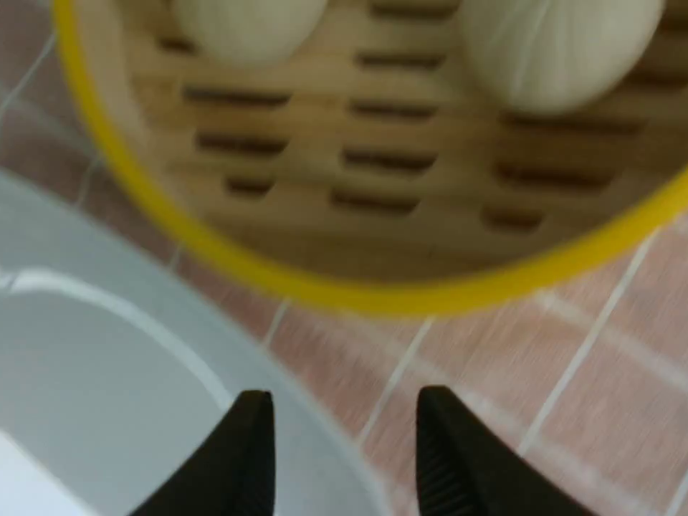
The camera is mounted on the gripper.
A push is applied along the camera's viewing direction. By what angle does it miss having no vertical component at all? about 76 degrees
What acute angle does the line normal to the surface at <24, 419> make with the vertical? about 1 degree
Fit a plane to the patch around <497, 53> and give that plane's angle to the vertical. about 66 degrees
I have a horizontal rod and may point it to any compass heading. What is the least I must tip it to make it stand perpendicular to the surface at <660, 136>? about 83 degrees
